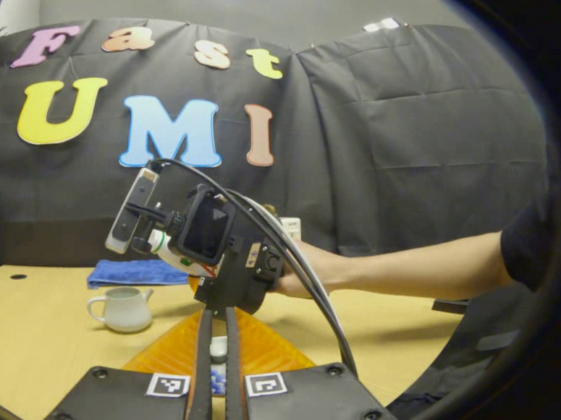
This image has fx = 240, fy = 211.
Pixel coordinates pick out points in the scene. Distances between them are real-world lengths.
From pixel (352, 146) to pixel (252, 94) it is 22.2 inches.
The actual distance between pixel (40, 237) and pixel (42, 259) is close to 3.5 inches.
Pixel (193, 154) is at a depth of 32.1 inches.
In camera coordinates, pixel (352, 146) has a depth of 40.7 inches.
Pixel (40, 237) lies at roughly 17.4 inches from the camera.
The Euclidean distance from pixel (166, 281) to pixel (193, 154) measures 21.6 inches.
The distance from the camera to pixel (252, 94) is 40.5 inches.
